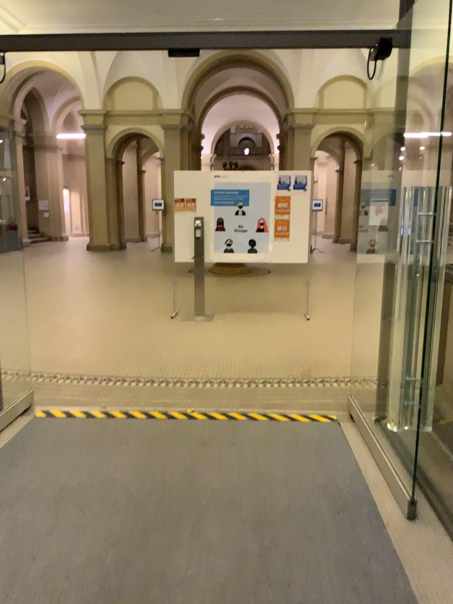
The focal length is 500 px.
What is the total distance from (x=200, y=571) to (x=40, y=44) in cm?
307

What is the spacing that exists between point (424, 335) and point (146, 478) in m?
1.62

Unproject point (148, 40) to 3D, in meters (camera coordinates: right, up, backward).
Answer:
(-0.47, 1.57, -3.08)

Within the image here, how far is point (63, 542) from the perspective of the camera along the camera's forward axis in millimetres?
2176

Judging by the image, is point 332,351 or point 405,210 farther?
point 332,351

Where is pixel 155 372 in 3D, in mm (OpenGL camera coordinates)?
(-626, -694, -4484)

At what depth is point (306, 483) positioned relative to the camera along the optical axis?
2.66 meters

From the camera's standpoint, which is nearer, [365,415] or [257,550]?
[257,550]

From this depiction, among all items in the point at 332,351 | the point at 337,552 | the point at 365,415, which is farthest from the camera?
the point at 332,351

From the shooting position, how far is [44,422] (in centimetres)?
342

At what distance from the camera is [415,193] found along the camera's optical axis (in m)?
2.14

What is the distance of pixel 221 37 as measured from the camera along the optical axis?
305 centimetres

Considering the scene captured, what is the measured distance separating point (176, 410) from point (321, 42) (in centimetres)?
263

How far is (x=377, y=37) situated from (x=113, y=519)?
3065 mm

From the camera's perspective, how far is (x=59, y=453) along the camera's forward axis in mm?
2990

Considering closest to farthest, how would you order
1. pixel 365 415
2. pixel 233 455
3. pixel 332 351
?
pixel 233 455
pixel 365 415
pixel 332 351

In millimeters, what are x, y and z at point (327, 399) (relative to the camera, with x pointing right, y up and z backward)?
(794, -801, -3877)

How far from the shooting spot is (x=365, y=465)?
2.85 metres

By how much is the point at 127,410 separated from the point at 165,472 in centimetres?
95

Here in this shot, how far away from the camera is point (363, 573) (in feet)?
6.53

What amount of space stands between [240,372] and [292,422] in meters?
1.10

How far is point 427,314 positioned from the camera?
7.38 feet

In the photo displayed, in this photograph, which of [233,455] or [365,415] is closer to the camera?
[233,455]
